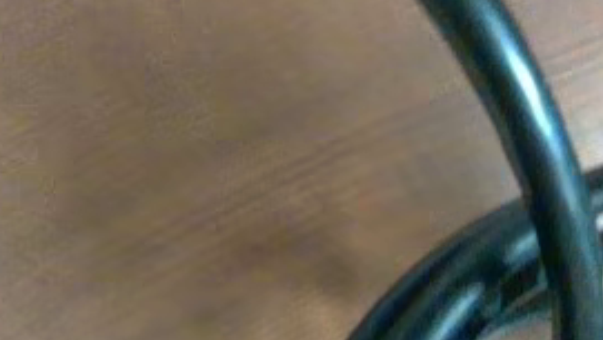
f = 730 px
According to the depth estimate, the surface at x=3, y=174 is 0.226m from the camera.
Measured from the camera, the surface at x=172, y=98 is 0.237m away.
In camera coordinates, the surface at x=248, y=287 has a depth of 0.235m.
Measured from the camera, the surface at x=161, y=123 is 0.235m away.
